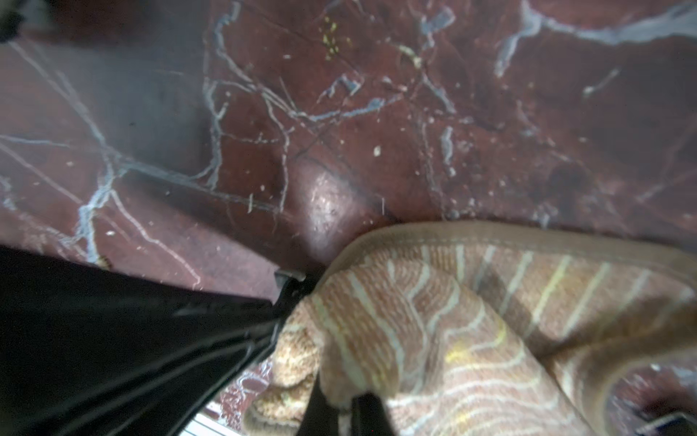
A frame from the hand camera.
distance the spot at pixel [311, 139] to the red marble table seen at [339, 113]	13 millimeters
distance camera to the red marble table seen at [339, 113]	84 millimeters
the spot at pixel [114, 108]-the spot at pixel [338, 25] closer to camera	the spot at pixel [338, 25]
depth of the spot at pixel [266, 79]	83 millimeters
Euclidean the spot at pixel [266, 79]–the spot at pixel [338, 25]	28 millimeters
